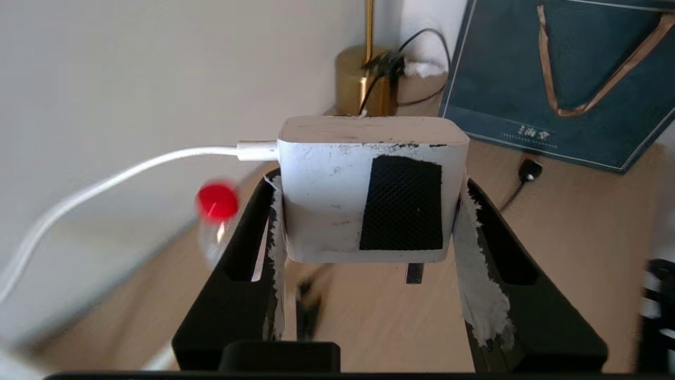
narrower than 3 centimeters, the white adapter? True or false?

False

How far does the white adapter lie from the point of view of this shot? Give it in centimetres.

10.9

